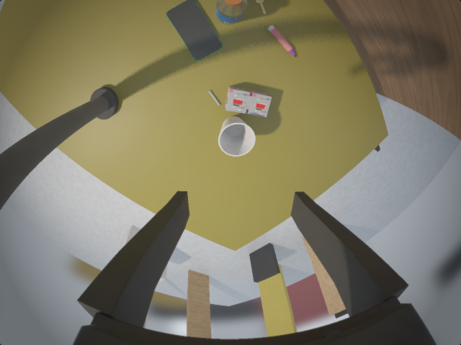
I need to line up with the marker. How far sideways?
Probably 11.2 centimetres to the right.
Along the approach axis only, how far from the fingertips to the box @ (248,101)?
30.3 centimetres.
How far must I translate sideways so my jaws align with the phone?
Probably 8.6 centimetres to the left.
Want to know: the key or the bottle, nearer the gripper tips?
The bottle.
